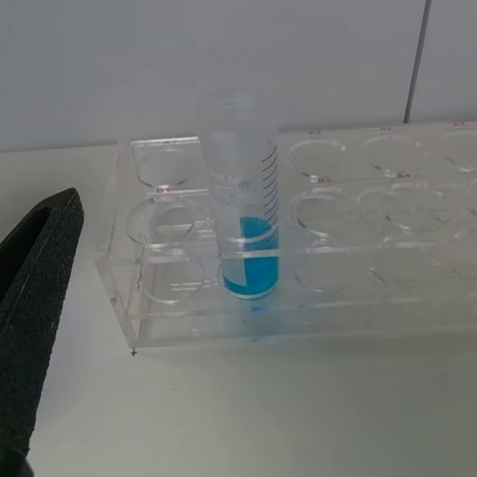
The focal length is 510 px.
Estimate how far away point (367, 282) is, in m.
0.303
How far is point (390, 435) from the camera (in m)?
0.243
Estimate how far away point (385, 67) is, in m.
0.353
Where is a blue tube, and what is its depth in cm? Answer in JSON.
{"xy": [244, 200], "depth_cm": 20.1}
